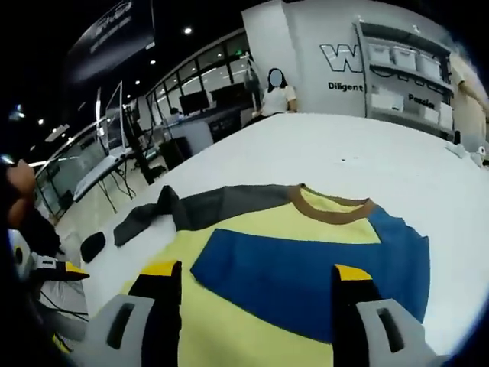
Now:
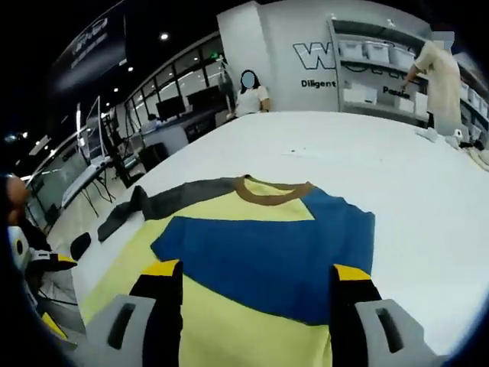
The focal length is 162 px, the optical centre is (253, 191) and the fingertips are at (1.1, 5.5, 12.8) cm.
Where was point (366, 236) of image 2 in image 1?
[424, 264]
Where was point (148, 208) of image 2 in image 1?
[181, 214]
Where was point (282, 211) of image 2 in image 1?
[348, 231]
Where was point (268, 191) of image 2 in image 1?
[330, 206]
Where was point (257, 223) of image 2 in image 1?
[321, 245]
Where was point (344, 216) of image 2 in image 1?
[405, 240]
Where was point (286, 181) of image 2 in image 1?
[345, 195]
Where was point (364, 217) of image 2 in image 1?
[421, 242]
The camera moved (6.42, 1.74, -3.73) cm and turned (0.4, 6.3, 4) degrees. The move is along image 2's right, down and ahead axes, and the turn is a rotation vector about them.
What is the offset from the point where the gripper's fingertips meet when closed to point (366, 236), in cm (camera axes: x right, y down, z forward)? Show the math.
In image 1: (424, 264)
Lens distortion: too large to triangulate
Estimated depth ≈ 15.5 cm
Right of the camera ≈ 13.6 cm
Down from the camera ≈ 5.4 cm
Offset = (right, down, depth) − fingertips = (13.6, 5.4, 15.5) − (1.1, 5.5, 12.8) = (12.5, -0.1, 2.7) cm
Between the fingers? no
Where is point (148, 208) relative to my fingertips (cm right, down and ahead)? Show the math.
In image 1: (181, 214)
Lens distortion: large, but it has little effect on this depth
Corrected for the turn = (181, 214) rotated by (-0.4, -6.3, -4) degrees = (160, 222)
Shift in y = 222 − 208 = 14 px
Pixels from centre = 222 − 191 = 31 px
Depth = (focal length × move down − pixels from centre × move ahead) ÷ shift = (162 × 1.74 − 31 × (-3.73)) ÷ 14 = (281.88 − (-115.63)) ÷ 14 = 397.51 ÷ 14 = 28.4 cm
Right of the camera ≈ -21.8 cm
Down from the camera ≈ 3.5 cm
Offset = (right, down, depth) − fingertips = (-21.8, 3.5, 28.4) − (1.1, 5.5, 12.8) = (-22.9, -2.0, 15.6) cm
Between the fingers? no
